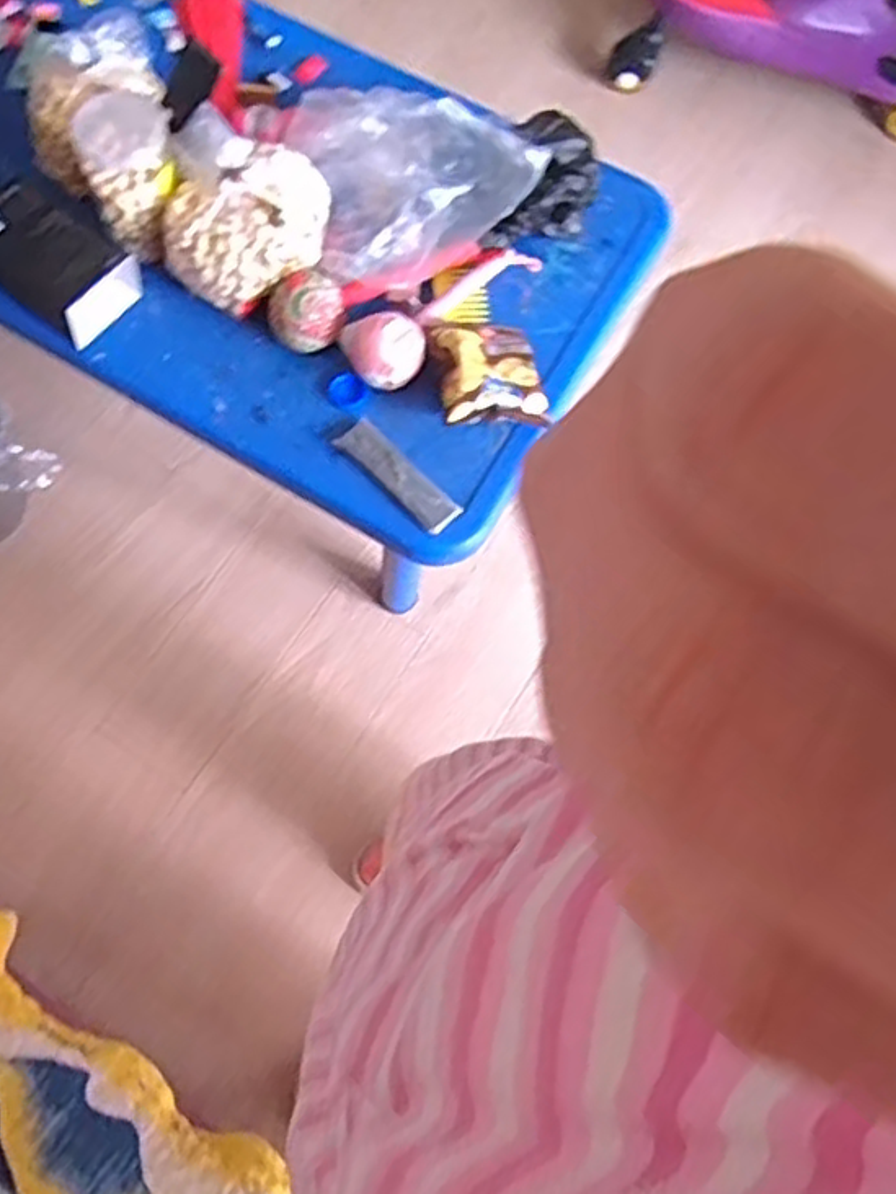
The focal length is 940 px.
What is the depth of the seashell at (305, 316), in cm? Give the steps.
Endpoints: (305, 269), (305, 354)
True span ≈ 9.5 cm
Span in the image = 354 - 269 = 85 px
Depth = focal length × true span / span in the image = 940 × 9.5 / 85 = 105.1 cm
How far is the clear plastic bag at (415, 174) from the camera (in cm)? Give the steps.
Endpoints: (295, 150), (548, 152)
True span ≈ 29.0 cm
Span in the image = √((548 - 295)² + (152 - 150)²) = 253 px
Depth = focal length × true span / span in the image = 940 × 29.0 / 253 = 107.7 cm
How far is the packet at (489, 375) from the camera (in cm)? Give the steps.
Endpoints: (429, 328), (551, 423)
True span ≈ 16.9 cm
Span in the image = √((551 - 429)² + (423 - 328)²) = 155 px
Depth = focal length × true span / span in the image = 940 × 16.9 / 155 = 102.5 cm
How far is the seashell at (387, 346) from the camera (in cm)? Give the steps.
Endpoints: (339, 345), (426, 345)
True span ≈ 9.6 cm
Span in the image = 426 - 339 = 87 px
Depth = focal length × true span / span in the image = 940 × 9.6 / 87 = 103.7 cm
